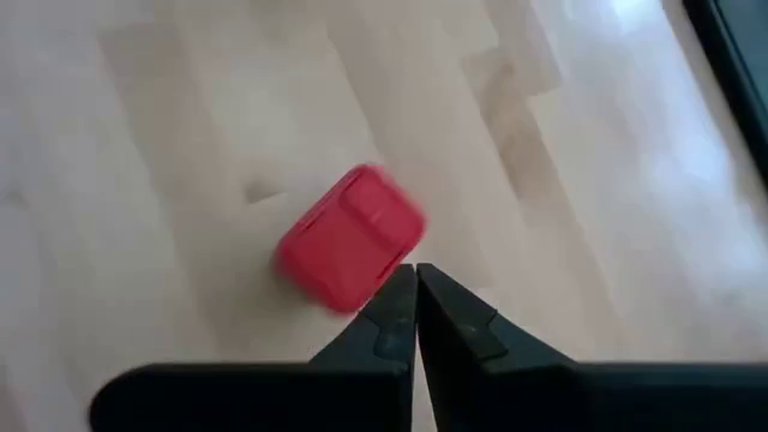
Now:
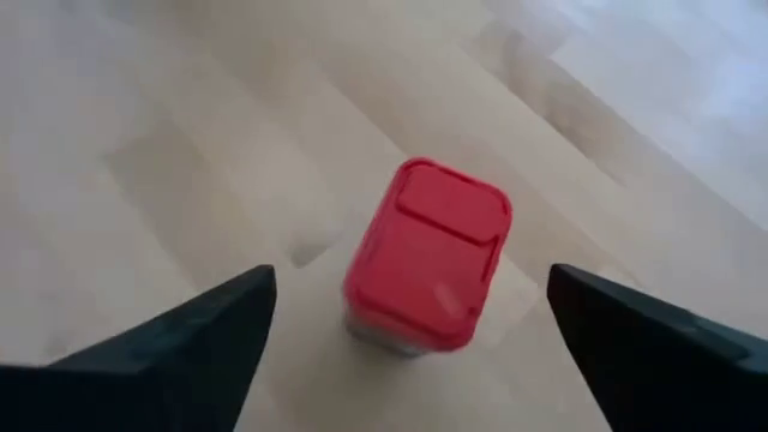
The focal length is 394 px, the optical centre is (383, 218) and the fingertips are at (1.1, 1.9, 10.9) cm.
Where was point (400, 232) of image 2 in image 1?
[334, 221]
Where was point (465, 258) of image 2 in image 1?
[373, 258]
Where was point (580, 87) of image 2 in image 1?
[538, 137]
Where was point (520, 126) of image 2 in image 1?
[475, 150]
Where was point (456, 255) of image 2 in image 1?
[368, 253]
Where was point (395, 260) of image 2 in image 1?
[323, 242]
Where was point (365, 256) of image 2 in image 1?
[302, 228]
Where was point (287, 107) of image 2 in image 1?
[284, 50]
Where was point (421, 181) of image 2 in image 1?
[363, 188]
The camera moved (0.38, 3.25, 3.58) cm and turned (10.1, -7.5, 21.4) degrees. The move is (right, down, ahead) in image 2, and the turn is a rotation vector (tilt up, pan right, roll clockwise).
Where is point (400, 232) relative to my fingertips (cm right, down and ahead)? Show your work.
Same point in image 1: (334, 221)
Lens distortion: small
Without the rotation = (334, 221) rotated by (-10.1, 7.5, -21.4) degrees = (402, 298)
Disparity in y = 298 - 232 = 66 px
Pixels from centre = 298 - 218 = 80 px
Depth = (focal length * move down - pixels from centre * move ahead) / disparity = (394 * 3.25 - 80 * 3.58) / 66 = (1280.5 - 286.4) / 66 = 994.1 / 66 = 15.1 cm
Right of the camera = (x - centre x) * depth / focal length = (400 - 383) * 15.1 / 394 = 0.7 cm
Down from the camera = (y - centre y) * depth / focal length = (232 - 218) * 15.1 / 394 = 0.5 cm
From the fingertips = (right, down, depth) - fingertips = (0.7, 0.5, 15.1) - (1.1, 1.9, 10.9) = (-0.4, -1.4, 4.2) cm
Between the fingers? no
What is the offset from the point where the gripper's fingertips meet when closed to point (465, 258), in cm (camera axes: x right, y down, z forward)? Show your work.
Same point in image 1: (373, 258)
Lens distortion: small
Without the rotation = (373, 258) rotated by (-10.1, 7.5, -21.4) degrees = (453, 320)
Disparity in y = 320 - 258 = 62 px
Pixels from centre = 320 - 218 = 102 px
Depth = (focal length * move down - pixels from centre * move ahead) / disparity = (394 * 3.25 - 102 * 3.58) / 62 = (1280.5 - 365.16) / 62 = 915.34 / 62 = 14.8 cm
Right of the camera = (x - centre x) * depth / focal length = (465 - 383) * 14.8 / 394 = 3.1 cm
Down from the camera = (y - centre y) * depth / focal length = (258 - 218) * 14.8 / 394 = 1.5 cm
From the fingertips = (right, down, depth) - fingertips = (3.1, 1.5, 14.8) - (1.1, 1.9, 10.9) = (2.0, -0.4, 3.9) cm
Between the fingers? no
